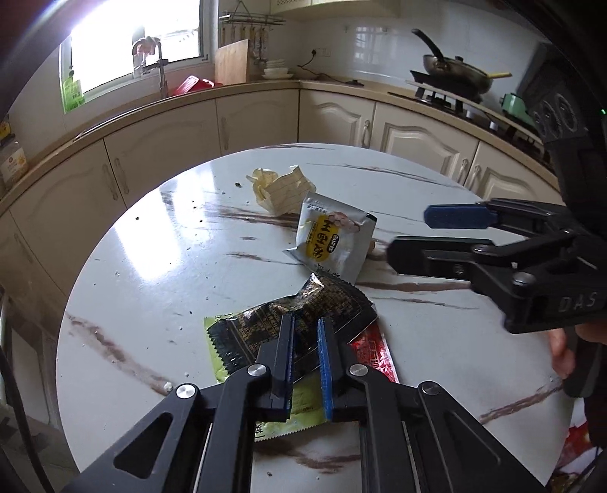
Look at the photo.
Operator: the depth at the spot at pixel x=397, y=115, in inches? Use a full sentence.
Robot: From the lens, the spot at pixel x=397, y=115 is about 27.2 inches away.
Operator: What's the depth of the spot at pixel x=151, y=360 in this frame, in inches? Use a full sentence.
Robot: The camera sees the spot at pixel x=151, y=360 at a depth of 4.8 inches.
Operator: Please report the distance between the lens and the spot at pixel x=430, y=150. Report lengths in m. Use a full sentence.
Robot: Measured from the camera, the spot at pixel x=430, y=150 is 0.686 metres away.
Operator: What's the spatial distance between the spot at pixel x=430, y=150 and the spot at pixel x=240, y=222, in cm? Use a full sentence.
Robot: The Euclidean distance from the spot at pixel x=430, y=150 to the spot at pixel x=240, y=222 measures 76.8 centimetres.
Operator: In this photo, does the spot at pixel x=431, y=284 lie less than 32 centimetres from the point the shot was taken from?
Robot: Yes
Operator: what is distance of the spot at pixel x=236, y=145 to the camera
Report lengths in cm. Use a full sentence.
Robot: Looking through the camera, the spot at pixel x=236, y=145 is about 85.2 centimetres away.
